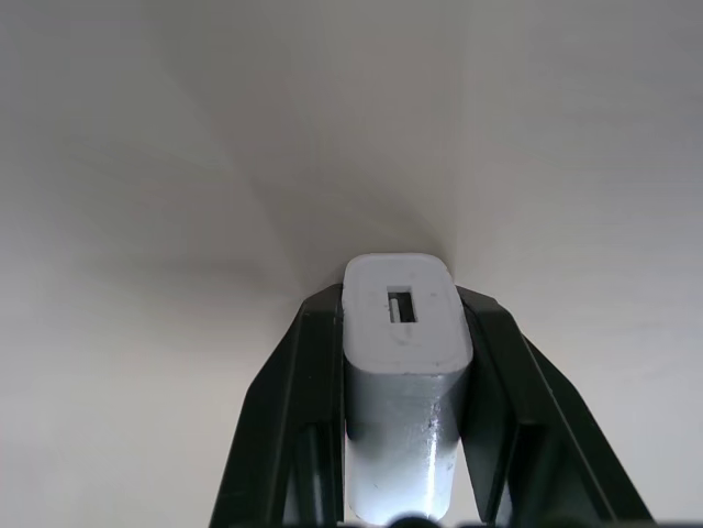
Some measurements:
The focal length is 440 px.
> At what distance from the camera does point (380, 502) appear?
9.0 cm
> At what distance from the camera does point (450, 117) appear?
8.4 cm
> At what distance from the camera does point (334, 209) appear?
9.5 cm
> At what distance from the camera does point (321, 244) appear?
10.0 cm
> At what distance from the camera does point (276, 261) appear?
10.3 cm
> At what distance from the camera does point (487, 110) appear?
8.3 cm
